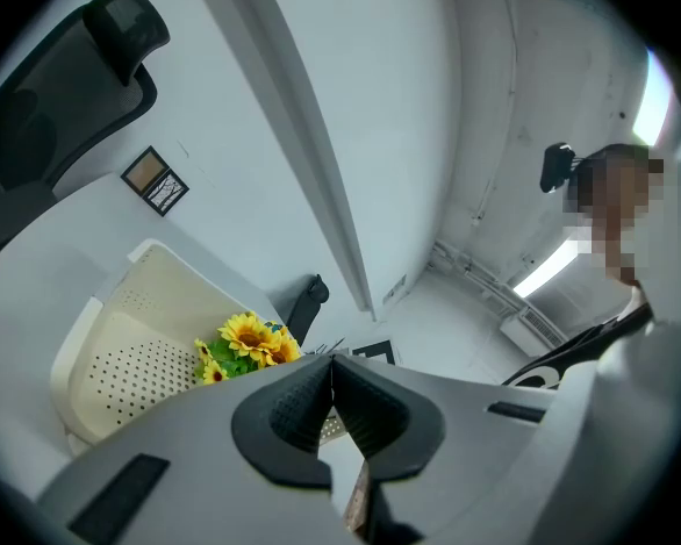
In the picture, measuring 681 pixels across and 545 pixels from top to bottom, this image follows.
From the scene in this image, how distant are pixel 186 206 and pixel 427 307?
3.303 meters

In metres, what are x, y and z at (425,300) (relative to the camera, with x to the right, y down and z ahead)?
(1.532, 0.496, 2.965)

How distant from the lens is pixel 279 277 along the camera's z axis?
3.530 ft

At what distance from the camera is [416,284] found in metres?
3.159

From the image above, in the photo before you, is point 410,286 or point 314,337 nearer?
point 314,337

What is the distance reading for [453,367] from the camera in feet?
7.530

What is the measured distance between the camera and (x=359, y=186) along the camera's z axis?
878 mm

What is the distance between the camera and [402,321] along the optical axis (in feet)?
9.439

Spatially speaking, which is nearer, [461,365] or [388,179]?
[388,179]

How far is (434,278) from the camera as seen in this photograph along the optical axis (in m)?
3.130

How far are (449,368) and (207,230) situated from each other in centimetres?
329.2

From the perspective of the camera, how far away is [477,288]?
2574 mm

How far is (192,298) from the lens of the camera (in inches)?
8.78

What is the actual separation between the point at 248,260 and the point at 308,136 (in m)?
0.674

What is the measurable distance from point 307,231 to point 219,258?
0.508 m

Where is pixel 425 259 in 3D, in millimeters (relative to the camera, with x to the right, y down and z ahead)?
(1459, -221, 2845)

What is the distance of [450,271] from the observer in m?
2.770

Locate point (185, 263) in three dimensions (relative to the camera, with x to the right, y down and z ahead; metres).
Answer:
(-0.224, -0.014, 0.202)

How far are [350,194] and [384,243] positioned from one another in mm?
677

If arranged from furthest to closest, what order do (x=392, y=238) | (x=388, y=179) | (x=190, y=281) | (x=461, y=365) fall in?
(x=461, y=365) > (x=392, y=238) > (x=388, y=179) > (x=190, y=281)

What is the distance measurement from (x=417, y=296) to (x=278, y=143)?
309.8cm

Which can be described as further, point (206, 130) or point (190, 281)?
point (206, 130)

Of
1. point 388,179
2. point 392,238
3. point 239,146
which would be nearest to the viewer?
point 239,146
